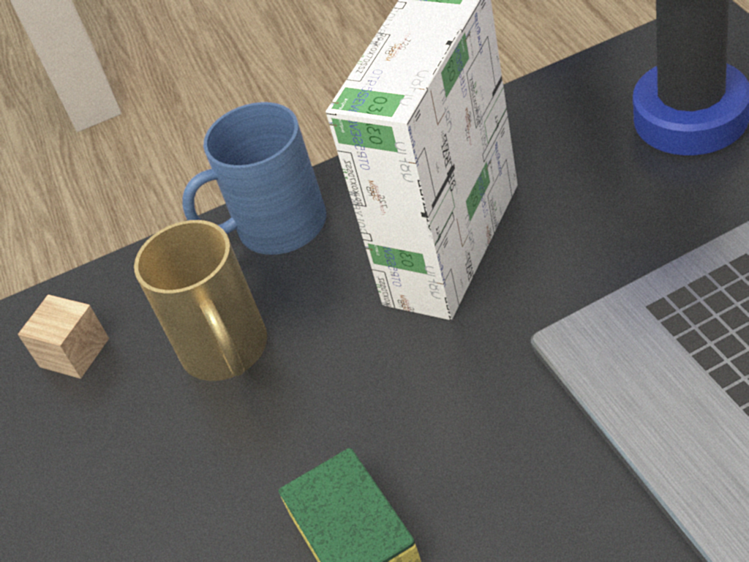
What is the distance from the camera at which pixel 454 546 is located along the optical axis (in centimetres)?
78.4

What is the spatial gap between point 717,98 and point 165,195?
1.489 meters

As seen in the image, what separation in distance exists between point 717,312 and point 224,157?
1.412 feet

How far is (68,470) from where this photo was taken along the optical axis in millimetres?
893

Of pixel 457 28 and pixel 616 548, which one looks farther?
pixel 457 28

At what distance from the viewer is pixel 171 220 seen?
2.228 m

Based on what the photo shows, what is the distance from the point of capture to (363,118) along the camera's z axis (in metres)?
0.780

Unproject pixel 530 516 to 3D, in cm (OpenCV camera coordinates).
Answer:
(10.7, 16.1, 78.8)

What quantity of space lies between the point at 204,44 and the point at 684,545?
2.069m

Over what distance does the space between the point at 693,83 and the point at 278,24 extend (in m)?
1.768

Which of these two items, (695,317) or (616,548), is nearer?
(616,548)

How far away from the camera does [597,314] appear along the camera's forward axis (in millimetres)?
877

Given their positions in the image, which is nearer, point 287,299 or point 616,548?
point 616,548

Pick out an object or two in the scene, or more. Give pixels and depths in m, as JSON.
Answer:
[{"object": "mug", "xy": [266, 189], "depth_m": 0.950}, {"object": "box", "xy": [426, 150], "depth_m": 0.806}]

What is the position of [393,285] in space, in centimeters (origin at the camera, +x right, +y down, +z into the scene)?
(1.5, 0.4, 91.4)

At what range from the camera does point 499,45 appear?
239.2 cm

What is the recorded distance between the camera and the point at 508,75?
232.2 cm

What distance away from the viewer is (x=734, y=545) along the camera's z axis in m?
0.732
